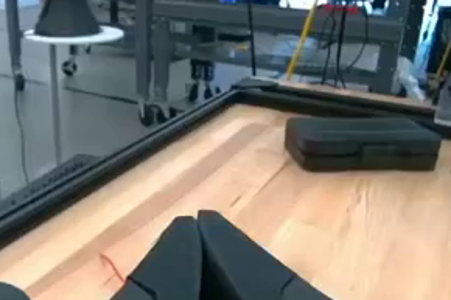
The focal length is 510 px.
Prompt: Can you estimate how long the black case at [332, 145] is? No need to be exact.
Response: 17 centimeters

Prompt: What's the camera's distance to the black case at [332, 145]? No need to be exact.
Response: 55 centimeters

